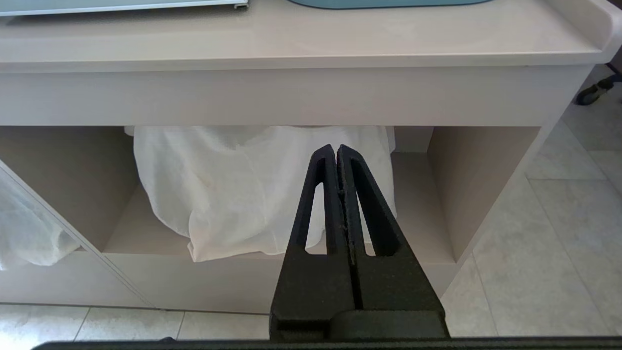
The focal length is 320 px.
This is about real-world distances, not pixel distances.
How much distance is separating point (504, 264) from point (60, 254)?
1.308m

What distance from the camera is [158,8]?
0.436 meters

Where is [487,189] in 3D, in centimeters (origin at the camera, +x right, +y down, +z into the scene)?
(30.8, 2.5, 56.4)

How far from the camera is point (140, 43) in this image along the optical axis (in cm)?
37.8

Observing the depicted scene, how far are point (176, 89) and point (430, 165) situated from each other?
0.685 m

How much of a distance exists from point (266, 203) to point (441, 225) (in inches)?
16.42

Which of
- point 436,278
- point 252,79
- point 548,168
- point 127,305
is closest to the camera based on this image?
point 252,79

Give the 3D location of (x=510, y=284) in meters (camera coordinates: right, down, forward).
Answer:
(0.658, 0.362, 1.061)

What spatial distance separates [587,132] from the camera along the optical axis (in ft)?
4.792

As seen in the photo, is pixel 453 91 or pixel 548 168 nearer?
pixel 453 91

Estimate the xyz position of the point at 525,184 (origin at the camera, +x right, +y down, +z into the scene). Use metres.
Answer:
(0.853, 0.038, 1.278)

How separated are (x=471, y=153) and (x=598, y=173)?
3.628 feet

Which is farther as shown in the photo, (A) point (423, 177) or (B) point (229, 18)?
(A) point (423, 177)

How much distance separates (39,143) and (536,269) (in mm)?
1413

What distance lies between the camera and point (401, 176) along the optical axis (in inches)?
33.55

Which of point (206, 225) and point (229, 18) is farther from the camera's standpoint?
point (206, 225)

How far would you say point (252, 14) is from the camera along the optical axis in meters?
0.420

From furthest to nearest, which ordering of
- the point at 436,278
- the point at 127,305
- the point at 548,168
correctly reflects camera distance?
the point at 548,168
the point at 127,305
the point at 436,278

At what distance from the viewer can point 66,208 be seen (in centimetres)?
65.4

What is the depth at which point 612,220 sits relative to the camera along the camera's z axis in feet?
3.917

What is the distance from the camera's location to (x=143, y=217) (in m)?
0.812

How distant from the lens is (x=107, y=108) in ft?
1.368

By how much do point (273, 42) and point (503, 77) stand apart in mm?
260
